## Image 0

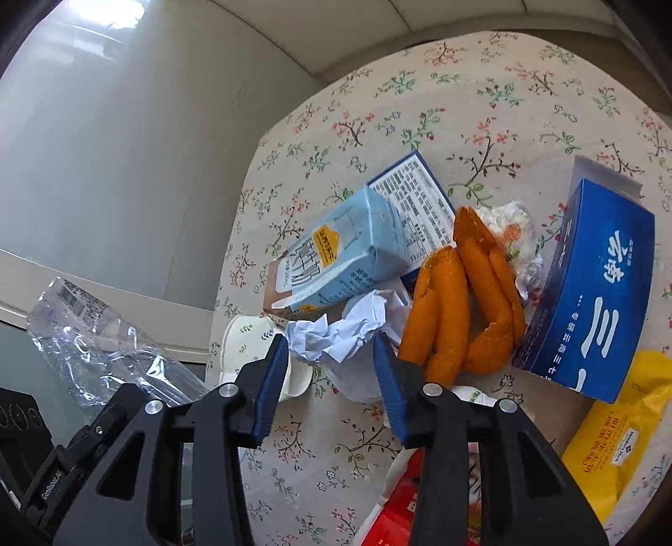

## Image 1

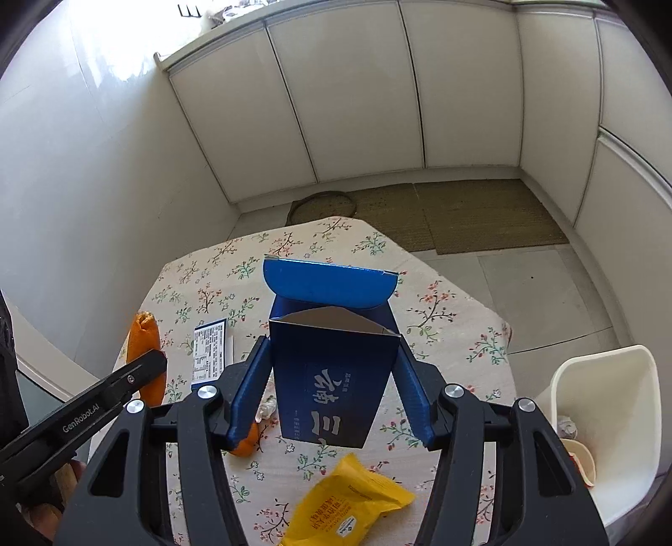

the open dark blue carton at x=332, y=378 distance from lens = 0.114 meters
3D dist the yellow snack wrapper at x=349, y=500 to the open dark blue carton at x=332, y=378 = 0.147 meters
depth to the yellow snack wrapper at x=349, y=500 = 0.157 meters
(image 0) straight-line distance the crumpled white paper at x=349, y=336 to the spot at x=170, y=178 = 0.478 meters
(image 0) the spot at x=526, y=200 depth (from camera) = 0.116 meters
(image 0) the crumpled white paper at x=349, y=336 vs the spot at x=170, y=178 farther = the spot at x=170, y=178
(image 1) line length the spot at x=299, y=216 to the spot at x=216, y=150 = 0.417 meters
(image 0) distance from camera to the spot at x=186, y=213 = 0.435 meters
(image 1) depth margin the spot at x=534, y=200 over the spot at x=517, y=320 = 0.223 meters
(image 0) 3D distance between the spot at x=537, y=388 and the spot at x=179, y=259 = 0.519 meters
